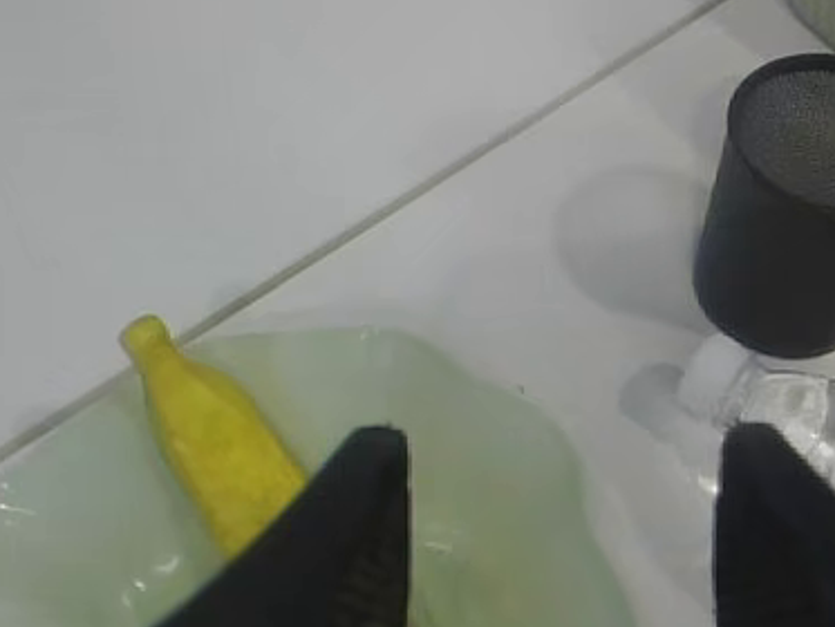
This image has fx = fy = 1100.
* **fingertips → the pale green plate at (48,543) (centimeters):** 31
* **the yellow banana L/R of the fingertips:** left
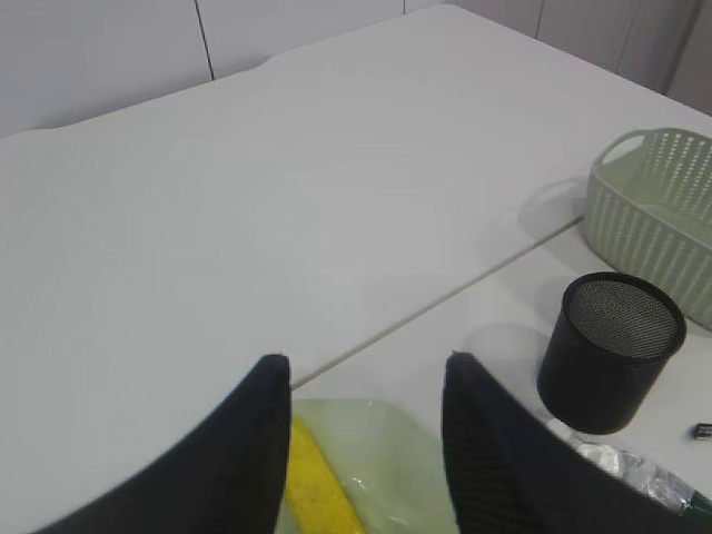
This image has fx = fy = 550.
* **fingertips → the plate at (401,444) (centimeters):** 29
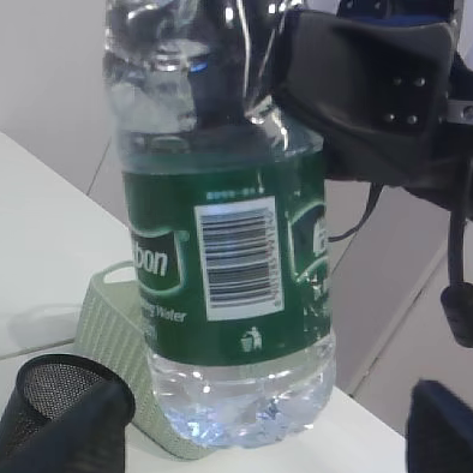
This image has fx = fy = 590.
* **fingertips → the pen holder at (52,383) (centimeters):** 33
